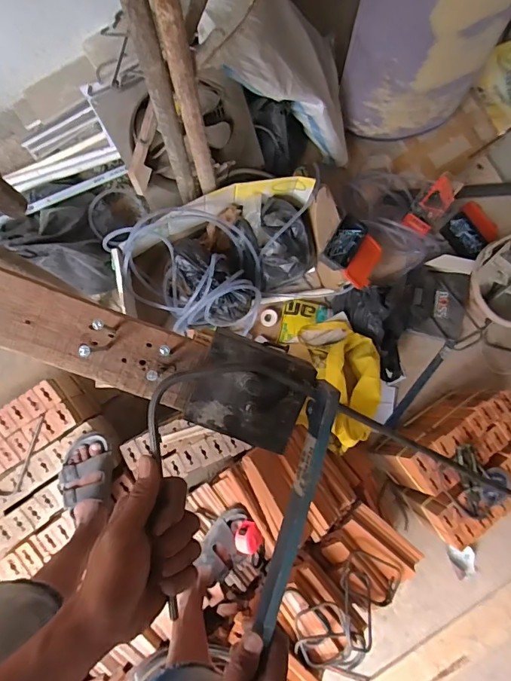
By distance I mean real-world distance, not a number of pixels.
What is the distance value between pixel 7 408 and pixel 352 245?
3.131ft

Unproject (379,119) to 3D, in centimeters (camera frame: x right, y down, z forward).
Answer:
(36.2, -64.6, 127.6)

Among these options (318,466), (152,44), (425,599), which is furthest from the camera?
(425,599)

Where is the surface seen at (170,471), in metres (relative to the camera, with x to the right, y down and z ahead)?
(-0.209, 0.322, 1.076)

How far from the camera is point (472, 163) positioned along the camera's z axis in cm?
141.2

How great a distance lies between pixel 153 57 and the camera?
2.443 ft

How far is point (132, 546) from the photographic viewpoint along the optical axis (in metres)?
0.309

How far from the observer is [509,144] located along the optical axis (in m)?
1.558

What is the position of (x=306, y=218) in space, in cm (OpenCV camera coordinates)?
(13.8, -33.2, 118.5)

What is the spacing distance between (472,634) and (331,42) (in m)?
1.902

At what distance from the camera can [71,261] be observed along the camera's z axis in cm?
110.5

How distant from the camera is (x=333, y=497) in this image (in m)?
1.081

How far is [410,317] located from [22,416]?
1.066 meters

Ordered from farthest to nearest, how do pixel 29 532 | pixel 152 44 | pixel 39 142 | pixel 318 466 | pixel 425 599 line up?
pixel 425 599 → pixel 39 142 → pixel 29 532 → pixel 152 44 → pixel 318 466

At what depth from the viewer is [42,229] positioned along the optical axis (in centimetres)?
108.2

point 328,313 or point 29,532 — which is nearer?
point 29,532

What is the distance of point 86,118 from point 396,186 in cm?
95.0

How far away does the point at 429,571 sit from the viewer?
53.51 inches

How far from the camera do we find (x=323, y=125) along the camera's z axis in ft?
3.801

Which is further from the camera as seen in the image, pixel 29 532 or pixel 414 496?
pixel 414 496

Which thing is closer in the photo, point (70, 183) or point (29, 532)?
point (29, 532)

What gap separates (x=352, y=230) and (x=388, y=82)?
0.409 m

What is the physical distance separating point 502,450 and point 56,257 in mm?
1263
